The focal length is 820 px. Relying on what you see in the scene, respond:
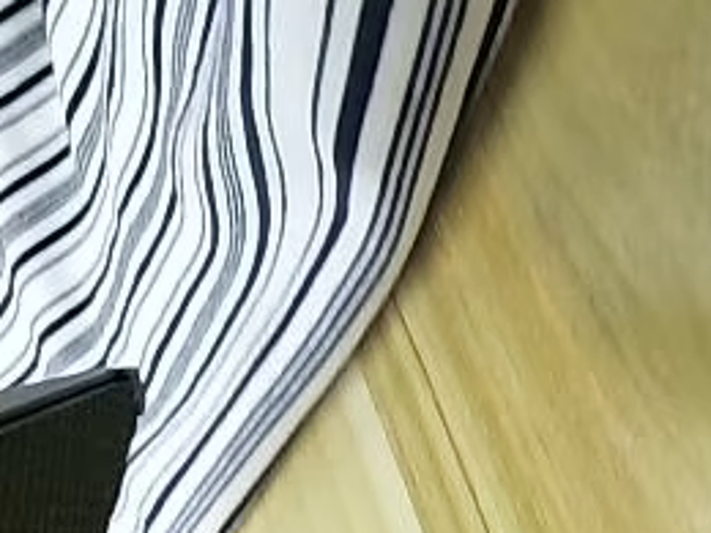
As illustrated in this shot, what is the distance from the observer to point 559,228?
11.8cm

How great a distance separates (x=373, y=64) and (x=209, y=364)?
8.4 centimetres

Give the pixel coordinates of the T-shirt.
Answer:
(214,6)

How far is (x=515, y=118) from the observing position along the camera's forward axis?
123mm

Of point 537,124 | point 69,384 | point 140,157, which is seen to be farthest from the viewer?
point 140,157

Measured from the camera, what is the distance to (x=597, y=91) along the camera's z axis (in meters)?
0.112

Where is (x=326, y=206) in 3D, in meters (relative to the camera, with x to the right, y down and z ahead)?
(-0.005, -0.010, 0.145)

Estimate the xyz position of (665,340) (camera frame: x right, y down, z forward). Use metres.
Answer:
(0.041, 0.010, 0.105)

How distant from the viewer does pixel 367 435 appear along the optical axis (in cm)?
15.4

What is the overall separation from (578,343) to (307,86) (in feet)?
0.190

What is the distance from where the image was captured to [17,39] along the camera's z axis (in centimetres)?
26.6

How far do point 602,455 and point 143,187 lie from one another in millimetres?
131

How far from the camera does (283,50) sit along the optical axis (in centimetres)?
13.4

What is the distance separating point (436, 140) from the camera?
0.431ft

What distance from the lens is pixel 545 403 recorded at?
121mm

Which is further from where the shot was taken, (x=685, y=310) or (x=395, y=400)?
(x=395, y=400)

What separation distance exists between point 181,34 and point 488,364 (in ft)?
0.329

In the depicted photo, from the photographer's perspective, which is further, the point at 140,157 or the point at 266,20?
the point at 140,157
